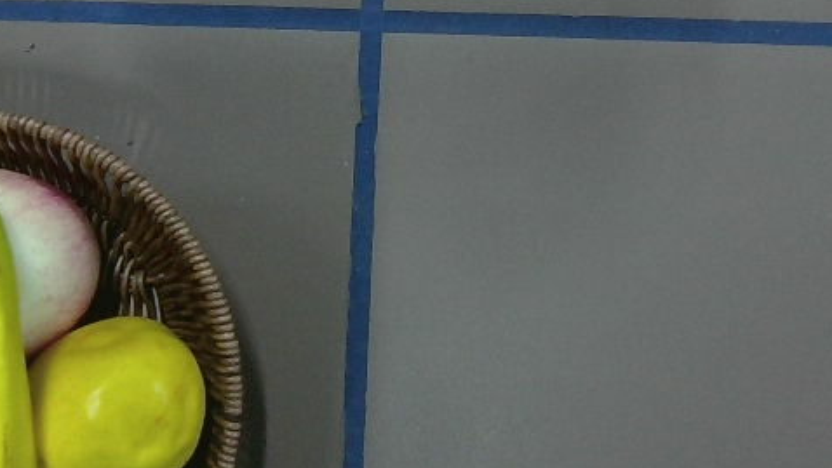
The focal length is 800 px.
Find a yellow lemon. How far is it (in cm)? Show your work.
Pixel: (114, 413)
Endpoints: (35, 437), (205, 423)
Apparent size = √((205 - 35)² + (437 - 423)²) = 171 px
Real size ≈ 6.1 cm
Distance from the camera = focal length · real size / apparent size = 800 · 6.1 / 171 = 28.5 cm
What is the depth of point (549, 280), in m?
0.36
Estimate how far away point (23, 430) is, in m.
0.28
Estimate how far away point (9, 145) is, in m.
0.34
